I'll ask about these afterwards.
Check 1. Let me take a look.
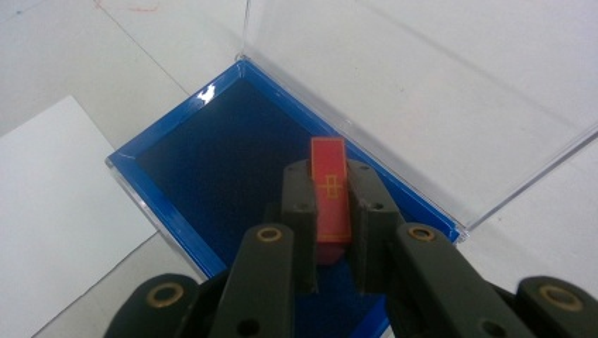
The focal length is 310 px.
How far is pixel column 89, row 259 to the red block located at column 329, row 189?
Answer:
11.7 cm
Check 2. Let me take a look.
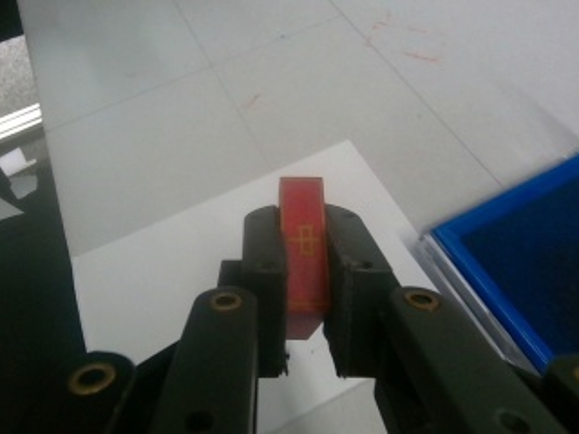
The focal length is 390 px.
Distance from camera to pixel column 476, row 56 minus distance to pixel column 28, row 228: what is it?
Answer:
3.2 cm
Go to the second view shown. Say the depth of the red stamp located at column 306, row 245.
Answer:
9.2 cm
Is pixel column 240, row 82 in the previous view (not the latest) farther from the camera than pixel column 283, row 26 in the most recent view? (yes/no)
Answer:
no
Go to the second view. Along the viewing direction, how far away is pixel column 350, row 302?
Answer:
7.6 cm
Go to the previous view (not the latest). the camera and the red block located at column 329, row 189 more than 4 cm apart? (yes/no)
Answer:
yes
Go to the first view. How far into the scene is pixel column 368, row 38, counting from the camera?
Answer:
18.7 cm
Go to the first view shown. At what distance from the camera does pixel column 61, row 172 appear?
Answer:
15.5 cm
